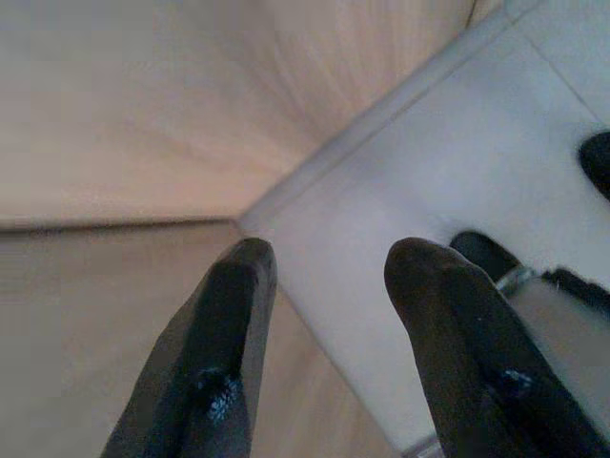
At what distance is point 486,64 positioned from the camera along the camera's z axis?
57.8 cm

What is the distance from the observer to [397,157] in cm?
61.4

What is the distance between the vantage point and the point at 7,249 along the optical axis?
25.2 centimetres

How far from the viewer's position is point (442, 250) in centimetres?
8.9

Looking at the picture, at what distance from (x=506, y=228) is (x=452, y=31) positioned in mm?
294

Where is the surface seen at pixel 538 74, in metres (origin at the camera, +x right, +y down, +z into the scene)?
(0.340, -0.225, 0.564)

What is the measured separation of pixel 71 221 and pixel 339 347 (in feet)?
1.52

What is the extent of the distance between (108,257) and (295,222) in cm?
35.8

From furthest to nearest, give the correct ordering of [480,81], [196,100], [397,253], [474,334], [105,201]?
[480,81]
[105,201]
[196,100]
[397,253]
[474,334]

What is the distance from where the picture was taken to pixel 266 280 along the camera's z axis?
8.7 cm

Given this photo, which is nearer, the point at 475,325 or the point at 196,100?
the point at 475,325

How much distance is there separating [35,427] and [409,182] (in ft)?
1.77

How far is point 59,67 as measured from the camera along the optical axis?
0.17 metres

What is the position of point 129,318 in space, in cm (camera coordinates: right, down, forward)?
(-14.3, 7.3, 30.8)

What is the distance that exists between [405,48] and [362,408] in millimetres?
541

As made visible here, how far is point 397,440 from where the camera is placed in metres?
0.61

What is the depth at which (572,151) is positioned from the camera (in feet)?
1.83

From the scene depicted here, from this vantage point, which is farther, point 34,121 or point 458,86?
point 458,86

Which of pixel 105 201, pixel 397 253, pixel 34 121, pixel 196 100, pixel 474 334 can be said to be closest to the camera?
pixel 474 334

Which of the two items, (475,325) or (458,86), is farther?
(458,86)

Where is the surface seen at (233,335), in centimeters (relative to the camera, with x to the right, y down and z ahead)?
(-1.2, 1.7, 6.1)

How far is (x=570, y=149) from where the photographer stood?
0.56m

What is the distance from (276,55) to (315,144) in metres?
0.32
